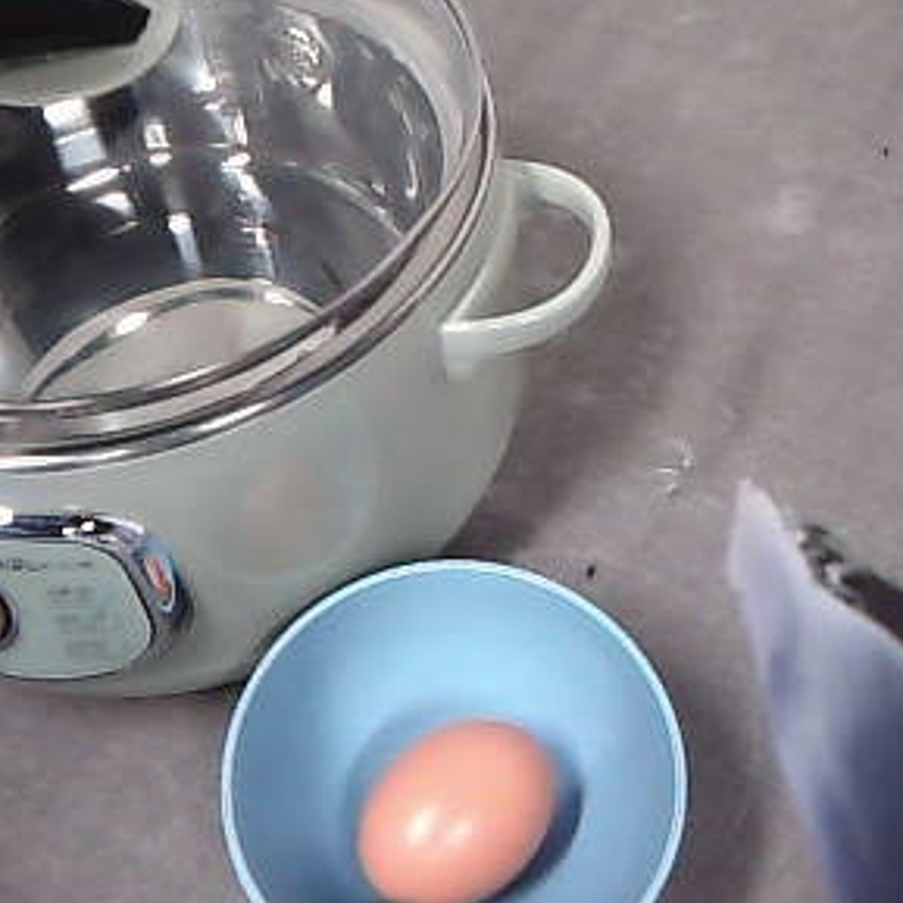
Question: Grasp planning: width of the egg? (in inches) No need to be exact. Leave out the unit.
Answer: 2

Question: Find the real distance, not the image one, between the blue plate at pixel (289, 773) and the egg at pixel (457, 810). (in inches) No need to be exact. Leave out the unit.
Answer: 2

